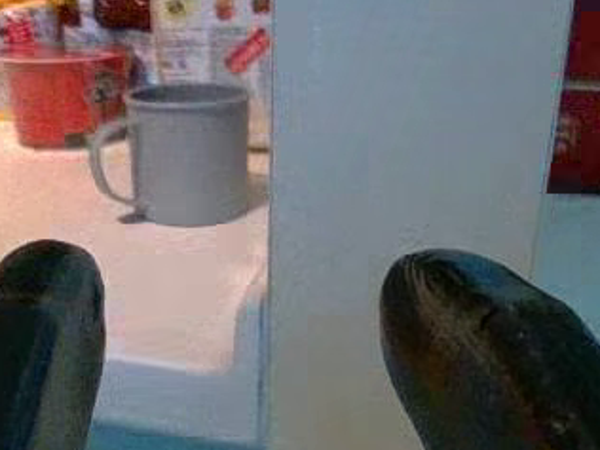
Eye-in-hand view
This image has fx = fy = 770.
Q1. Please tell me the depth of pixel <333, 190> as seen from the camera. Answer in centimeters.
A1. 28.5 cm

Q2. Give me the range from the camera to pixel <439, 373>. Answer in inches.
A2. 3.5 in

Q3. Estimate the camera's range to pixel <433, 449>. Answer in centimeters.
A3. 9.4 cm

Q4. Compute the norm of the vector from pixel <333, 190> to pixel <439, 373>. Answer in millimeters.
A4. 198 mm

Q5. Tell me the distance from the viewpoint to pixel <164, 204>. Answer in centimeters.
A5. 49.8 cm

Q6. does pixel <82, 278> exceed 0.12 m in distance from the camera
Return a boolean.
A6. false

